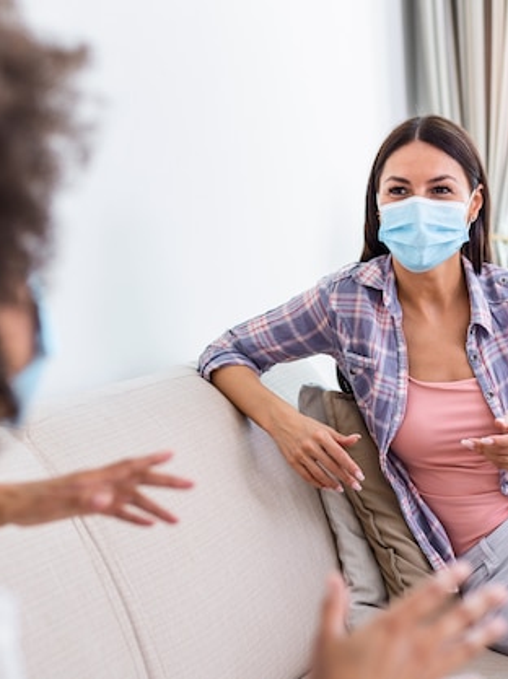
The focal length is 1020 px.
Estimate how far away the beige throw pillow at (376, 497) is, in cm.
179.0
